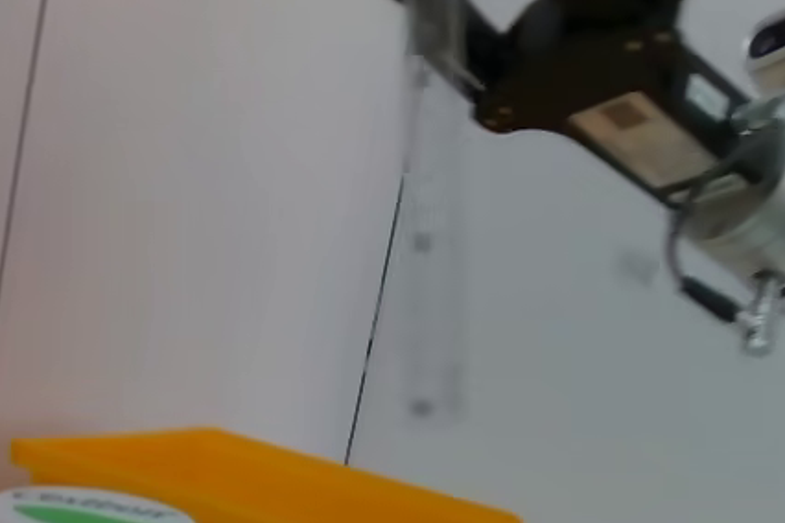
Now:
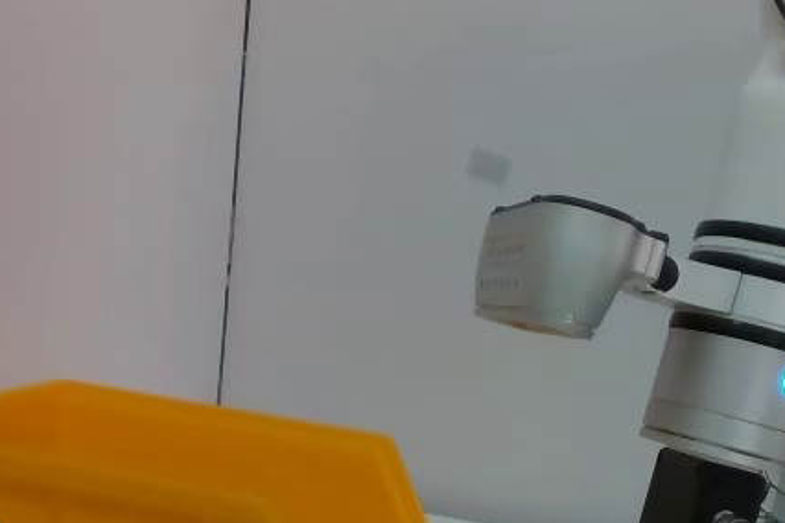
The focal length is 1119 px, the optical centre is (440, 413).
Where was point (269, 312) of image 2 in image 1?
[404, 387]
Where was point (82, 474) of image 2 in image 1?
[224, 514]
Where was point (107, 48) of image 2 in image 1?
[286, 123]
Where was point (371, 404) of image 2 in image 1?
[494, 487]
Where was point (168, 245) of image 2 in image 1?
[317, 313]
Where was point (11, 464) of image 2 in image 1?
[159, 498]
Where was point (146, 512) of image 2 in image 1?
out of view
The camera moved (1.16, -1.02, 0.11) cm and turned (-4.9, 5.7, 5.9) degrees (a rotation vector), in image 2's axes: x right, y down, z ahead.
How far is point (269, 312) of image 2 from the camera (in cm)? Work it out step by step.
Match in image 1: (404, 387)
Lens distortion: small
Corrected for the turn = (404, 387) rotated by (4.9, -5.7, -5.9) degrees = (284, 300)
Disparity in x = 284 - 269 = 15 px
Pixels from centre = 284 - 440 = -156 px
Depth = (focal length · move right - pixels from centre · move ahead) / disparity = (1119 · 1.16 - (-156) · 0.11) / 15 = (1298.04 - (-17.16)) / 15 = 1315.2 / 15 = 87.7 cm
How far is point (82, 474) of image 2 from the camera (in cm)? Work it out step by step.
Match in image 1: (224, 514)
Lens distortion: small
Corrected for the turn = (224, 514) rotated by (4.9, -5.7, -5.9) degrees = (114, 447)
Disparity in x = 114 - 82 = 32 px
Pixels from centre = 114 - 440 = -326 px
Depth = (focal length · move right - pixels from centre · move ahead) / disparity = (1119 · 1.16 - (-326) · 0.11) / 32 = (1298.04 - (-35.86)) / 32 = 1333.9 / 32 = 41.7 cm
